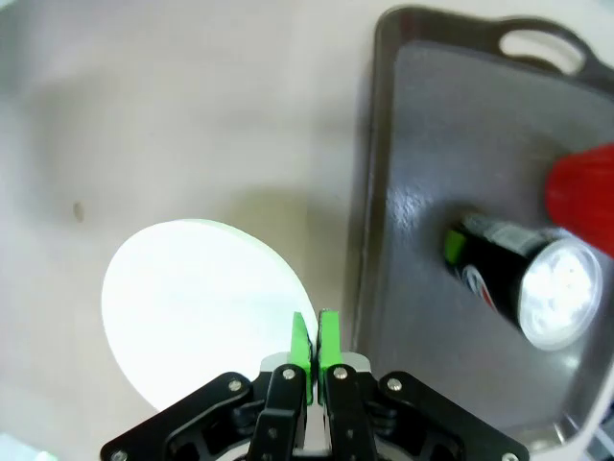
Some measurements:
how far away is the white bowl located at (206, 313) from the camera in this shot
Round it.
Approximately 15 centimetres.
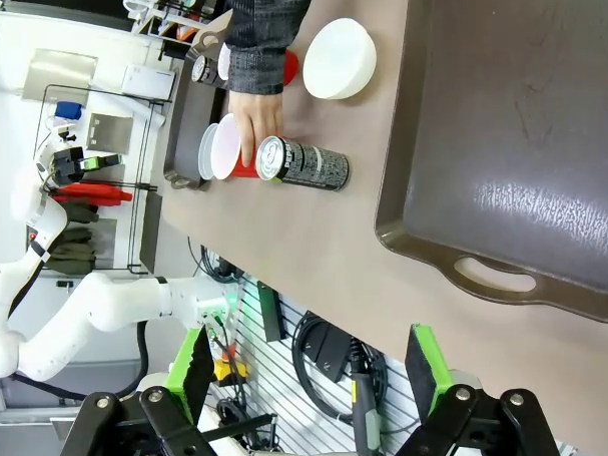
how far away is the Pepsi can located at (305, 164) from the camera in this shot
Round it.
Approximately 41 centimetres.
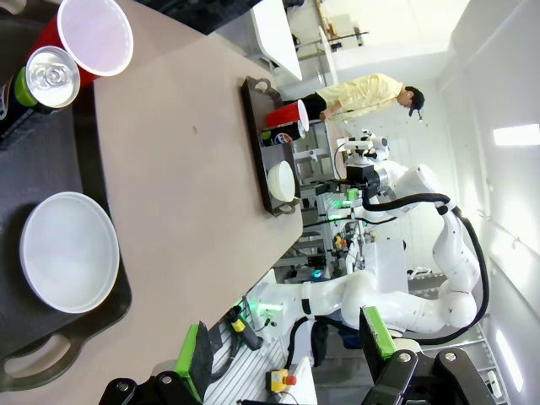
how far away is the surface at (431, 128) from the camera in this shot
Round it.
Approximately 410 centimetres.
